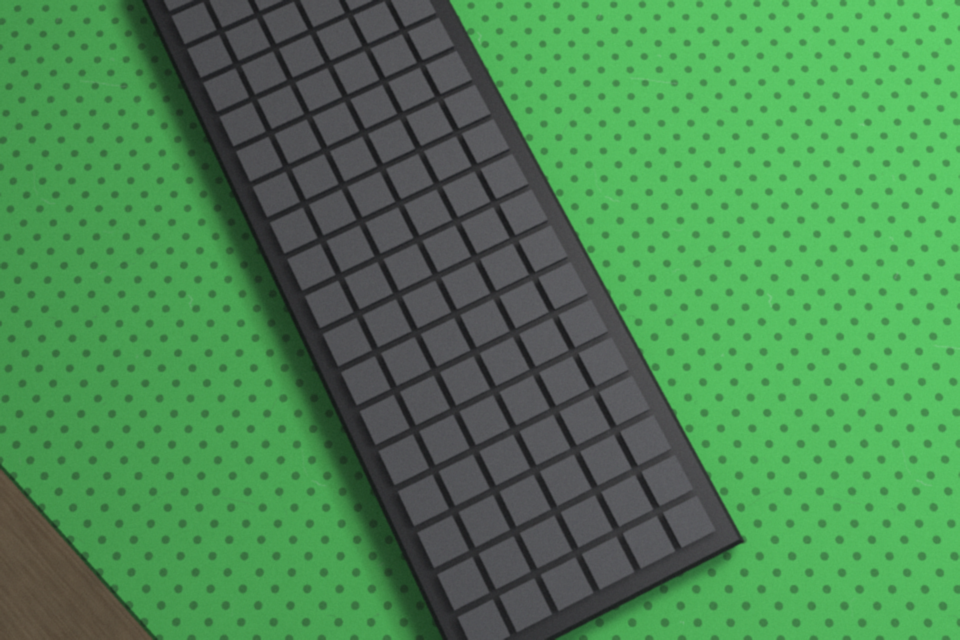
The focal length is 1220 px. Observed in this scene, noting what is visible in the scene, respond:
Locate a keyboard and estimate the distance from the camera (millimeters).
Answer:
(447, 310), 528 millimeters

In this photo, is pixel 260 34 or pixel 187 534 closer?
pixel 187 534

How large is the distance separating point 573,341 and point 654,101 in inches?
5.04

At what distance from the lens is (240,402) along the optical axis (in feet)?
1.761

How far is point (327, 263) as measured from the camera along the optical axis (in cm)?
53.5

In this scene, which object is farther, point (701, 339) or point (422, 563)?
point (701, 339)

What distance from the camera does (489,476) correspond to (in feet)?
1.682

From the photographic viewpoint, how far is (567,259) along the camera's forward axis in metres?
0.537

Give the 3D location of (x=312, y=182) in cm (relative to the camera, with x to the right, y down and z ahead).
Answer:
(-7.5, -6.2, 54.5)

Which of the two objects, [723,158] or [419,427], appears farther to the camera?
[723,158]

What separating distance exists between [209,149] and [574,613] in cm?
26.9

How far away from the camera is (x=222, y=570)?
51.8cm

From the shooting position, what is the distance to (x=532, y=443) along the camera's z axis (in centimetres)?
51.3

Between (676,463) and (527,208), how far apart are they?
0.129 meters

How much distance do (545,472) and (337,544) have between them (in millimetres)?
95

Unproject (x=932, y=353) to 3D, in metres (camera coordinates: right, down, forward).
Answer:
(0.200, 0.015, 0.538)

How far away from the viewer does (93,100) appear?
1.887ft

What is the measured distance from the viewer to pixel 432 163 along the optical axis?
546 millimetres
